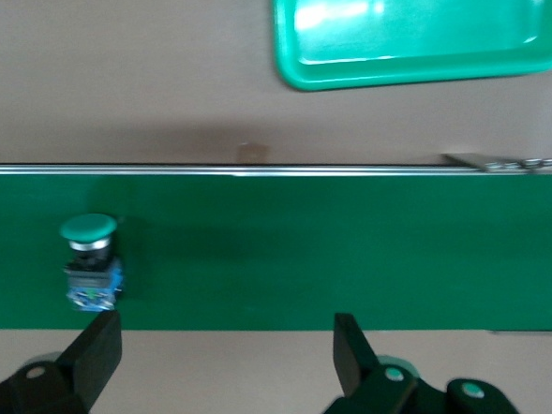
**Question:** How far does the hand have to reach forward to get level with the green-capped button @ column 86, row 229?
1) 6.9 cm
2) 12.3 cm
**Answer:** 2) 12.3 cm

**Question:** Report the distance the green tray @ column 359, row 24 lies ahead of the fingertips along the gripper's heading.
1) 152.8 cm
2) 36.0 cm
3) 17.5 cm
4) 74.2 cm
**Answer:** 3) 17.5 cm

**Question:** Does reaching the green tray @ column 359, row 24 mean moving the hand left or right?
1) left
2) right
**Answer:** 2) right

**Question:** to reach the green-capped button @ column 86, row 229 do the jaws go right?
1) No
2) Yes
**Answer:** 1) No

